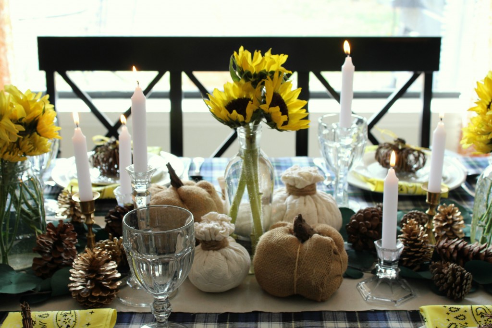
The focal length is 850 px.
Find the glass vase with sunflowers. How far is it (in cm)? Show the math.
Position in the image: (247, 117)
Opposite edges: (252, 251), (261, 52)
Size in the image = √((261 − 252)² + (251 − 52)²) = 199 px
Physical size ≈ 30.2 cm
Depth = focal length × physical size / size in the image = 850 × 30.2 / 199 = 129.0 cm
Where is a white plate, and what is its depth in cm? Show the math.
Position in the image: (99, 179)
Opposite edges: (51, 174), (184, 166)
Size in the image = √((184 − 51)² + (174 − 166)²) = 133 px
Physical size ≈ 26.6 cm
Depth = focal length × physical size / size in the image = 850 × 26.6 / 133 = 170.0 cm
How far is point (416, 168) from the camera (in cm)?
171.2
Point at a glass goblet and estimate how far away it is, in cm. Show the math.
Position in the image: (342, 151)
Opposite edges: (338, 114), (344, 206)
Size in the image = √((344 − 338)² + (206 − 114)²) = 92 px
Physical size ≈ 17.4 cm
Depth = focal length × physical size / size in the image = 850 × 17.4 / 92 = 160.8 cm
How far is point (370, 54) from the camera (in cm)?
209.5
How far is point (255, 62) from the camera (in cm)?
126.9
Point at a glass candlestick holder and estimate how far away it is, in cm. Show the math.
Position in the image: (138, 201)
Opposite edges: (132, 164), (133, 306)
Size in the image = √((133 − 132)² + (306 − 164)²) = 142 px
Physical size ≈ 22.0 cm
Depth = focal length × physical size / size in the image = 850 × 22.0 / 142 = 131.7 cm
